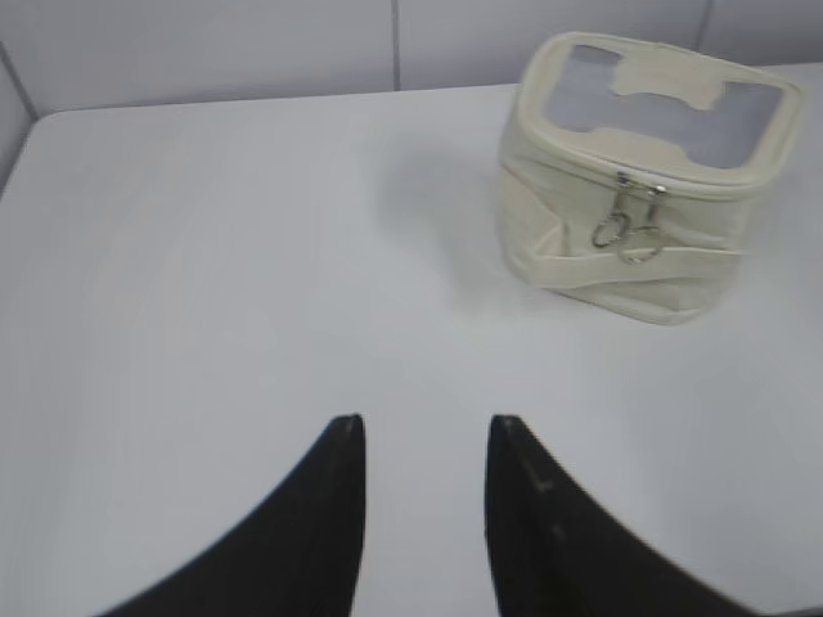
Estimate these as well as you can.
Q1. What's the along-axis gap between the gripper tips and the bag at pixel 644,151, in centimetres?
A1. 29.8 centimetres

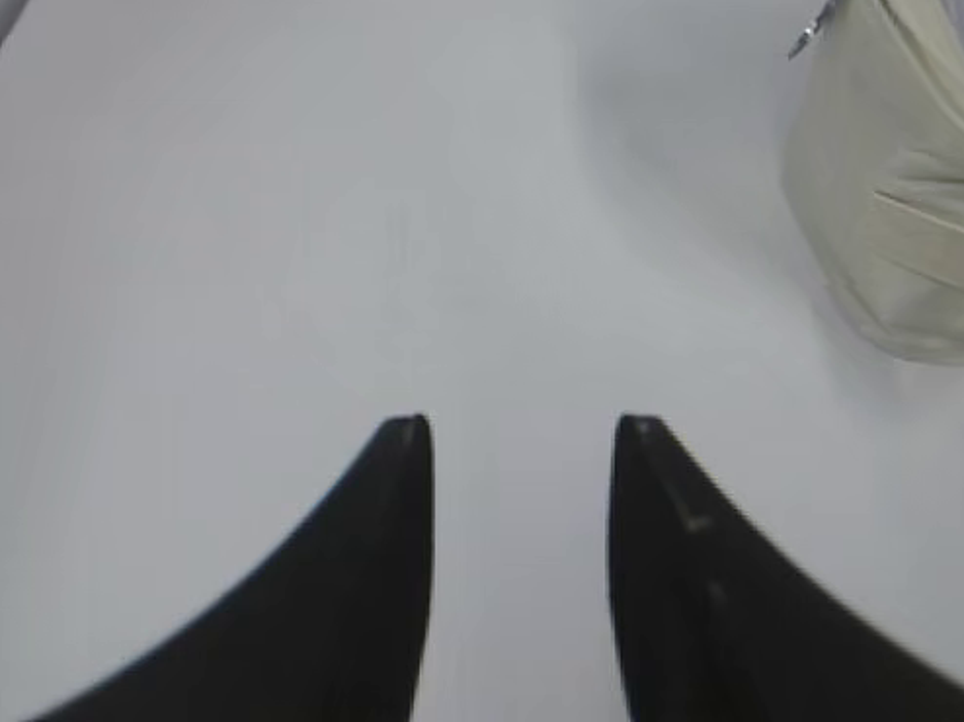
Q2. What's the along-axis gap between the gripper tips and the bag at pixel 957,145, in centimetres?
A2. 24.1 centimetres

